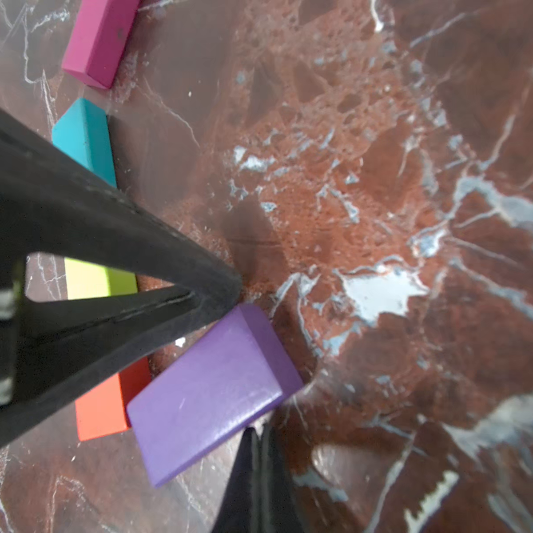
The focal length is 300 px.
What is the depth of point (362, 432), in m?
0.085
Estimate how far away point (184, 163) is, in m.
0.131
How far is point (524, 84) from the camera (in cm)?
7.5
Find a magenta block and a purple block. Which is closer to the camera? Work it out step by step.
Magenta block: pixel (82, 60), depth ≈ 15.5 cm
Purple block: pixel (233, 376), depth ≈ 8.9 cm
Comparison: 8.9 < 15.5
Closer: purple block
